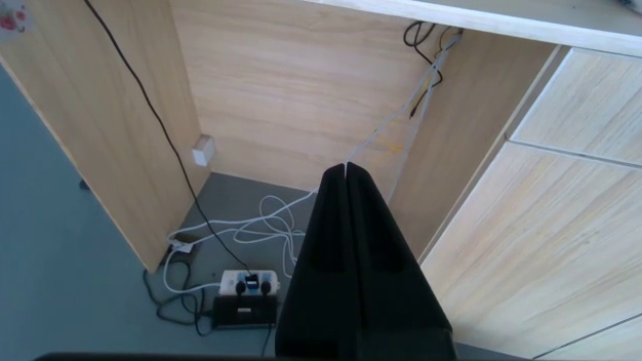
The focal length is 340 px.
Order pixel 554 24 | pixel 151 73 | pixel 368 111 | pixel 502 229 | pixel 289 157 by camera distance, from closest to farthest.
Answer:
pixel 554 24
pixel 502 229
pixel 151 73
pixel 368 111
pixel 289 157

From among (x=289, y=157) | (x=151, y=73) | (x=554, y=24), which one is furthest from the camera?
(x=289, y=157)

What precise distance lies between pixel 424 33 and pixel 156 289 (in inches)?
41.62

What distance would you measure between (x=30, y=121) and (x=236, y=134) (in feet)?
3.228

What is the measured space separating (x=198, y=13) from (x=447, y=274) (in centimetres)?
86.9

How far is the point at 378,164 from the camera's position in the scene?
1.167 meters

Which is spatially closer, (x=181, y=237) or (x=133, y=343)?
(x=133, y=343)

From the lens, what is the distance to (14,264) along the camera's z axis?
1.090 m

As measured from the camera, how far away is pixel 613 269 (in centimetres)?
59.1

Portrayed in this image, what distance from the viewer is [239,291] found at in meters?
1.047

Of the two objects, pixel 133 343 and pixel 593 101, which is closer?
pixel 593 101

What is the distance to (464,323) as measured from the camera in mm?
882

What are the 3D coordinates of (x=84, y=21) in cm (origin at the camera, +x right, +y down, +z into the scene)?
(-42.2, -28.5, 62.4)

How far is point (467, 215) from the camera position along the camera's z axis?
565mm

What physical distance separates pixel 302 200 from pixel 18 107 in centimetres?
130.0

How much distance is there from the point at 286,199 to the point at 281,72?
1.650ft

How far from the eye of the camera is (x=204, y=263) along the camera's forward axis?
113.2 cm

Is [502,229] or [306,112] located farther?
[306,112]

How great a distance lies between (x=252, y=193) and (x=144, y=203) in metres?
0.431

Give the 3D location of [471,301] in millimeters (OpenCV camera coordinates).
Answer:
(350, 280, 783)

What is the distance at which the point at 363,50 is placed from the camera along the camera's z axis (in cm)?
88.8

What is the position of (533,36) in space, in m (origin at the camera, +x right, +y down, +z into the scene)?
(0.208, -0.141, 0.335)

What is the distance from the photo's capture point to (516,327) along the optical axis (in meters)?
0.850
